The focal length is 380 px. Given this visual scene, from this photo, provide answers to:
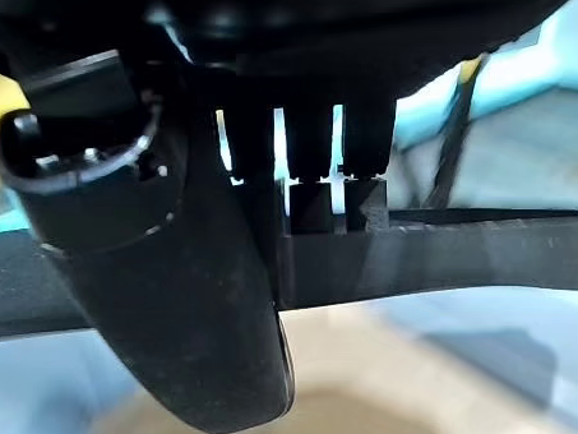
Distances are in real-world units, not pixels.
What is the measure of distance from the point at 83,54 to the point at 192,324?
0.042 meters

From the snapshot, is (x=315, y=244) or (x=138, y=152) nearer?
(x=138, y=152)

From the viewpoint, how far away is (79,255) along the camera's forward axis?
5.3 centimetres

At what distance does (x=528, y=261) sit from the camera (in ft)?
0.329

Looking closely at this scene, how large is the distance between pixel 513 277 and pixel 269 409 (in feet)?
0.231

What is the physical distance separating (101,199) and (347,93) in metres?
0.049

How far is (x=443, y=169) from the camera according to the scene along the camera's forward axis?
0.692m

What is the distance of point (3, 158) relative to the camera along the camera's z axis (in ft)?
0.163

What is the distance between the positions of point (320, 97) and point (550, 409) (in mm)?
291

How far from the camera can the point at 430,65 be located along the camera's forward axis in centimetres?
6.4

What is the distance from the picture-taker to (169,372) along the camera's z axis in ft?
0.219

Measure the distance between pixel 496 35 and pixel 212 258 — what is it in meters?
0.051

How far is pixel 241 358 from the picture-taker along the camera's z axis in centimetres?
7.0

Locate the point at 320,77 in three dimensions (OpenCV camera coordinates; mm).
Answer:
(5, -23, 66)

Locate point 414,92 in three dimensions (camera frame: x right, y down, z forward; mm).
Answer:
(24, -24, 78)

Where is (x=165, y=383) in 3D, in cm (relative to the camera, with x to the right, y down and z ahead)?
(-2.3, 3.1, 6.9)

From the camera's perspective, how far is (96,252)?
0.052 metres

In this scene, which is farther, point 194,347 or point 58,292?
point 58,292

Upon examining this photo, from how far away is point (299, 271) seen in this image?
0.285 feet

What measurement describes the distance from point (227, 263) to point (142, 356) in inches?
0.91
